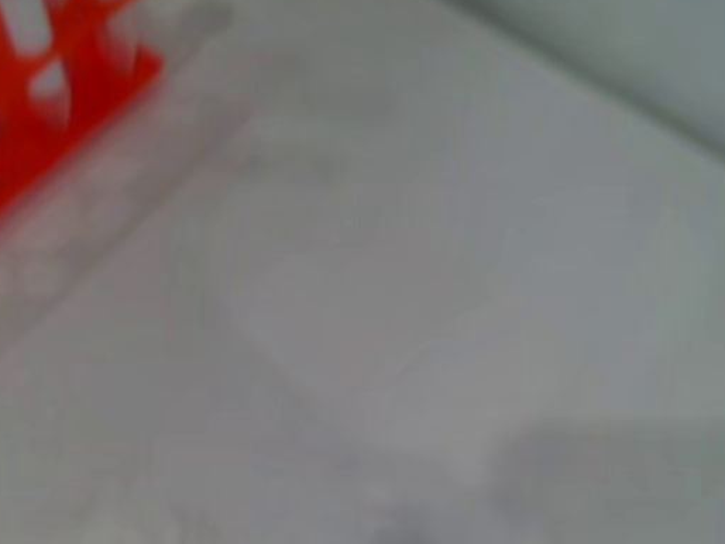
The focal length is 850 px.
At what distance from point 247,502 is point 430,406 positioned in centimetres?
7.8

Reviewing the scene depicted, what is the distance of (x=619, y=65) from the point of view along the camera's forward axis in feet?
1.396

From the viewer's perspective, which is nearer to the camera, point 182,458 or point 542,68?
point 182,458

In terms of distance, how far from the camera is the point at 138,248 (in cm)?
34.8

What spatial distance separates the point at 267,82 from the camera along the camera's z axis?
39.7cm

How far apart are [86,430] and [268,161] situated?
139 millimetres

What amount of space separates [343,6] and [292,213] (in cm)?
12.2

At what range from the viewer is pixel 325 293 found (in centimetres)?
34.7

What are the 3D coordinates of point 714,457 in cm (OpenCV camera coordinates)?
(13.5, 7.1, 33.1)

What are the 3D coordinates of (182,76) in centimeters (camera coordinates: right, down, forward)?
(-8.2, -8.9, 39.2)

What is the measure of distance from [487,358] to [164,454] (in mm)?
130

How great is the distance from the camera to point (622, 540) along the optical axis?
1.021 feet

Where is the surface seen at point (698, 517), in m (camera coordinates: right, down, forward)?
(0.125, 0.091, 0.319)

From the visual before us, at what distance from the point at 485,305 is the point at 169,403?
0.436 ft

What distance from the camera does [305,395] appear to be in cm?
32.5

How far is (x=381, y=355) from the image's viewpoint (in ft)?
1.103

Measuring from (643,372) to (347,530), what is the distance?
13.6 cm

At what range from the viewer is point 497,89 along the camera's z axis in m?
0.412

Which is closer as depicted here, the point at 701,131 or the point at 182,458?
the point at 182,458

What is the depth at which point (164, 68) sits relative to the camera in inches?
15.48
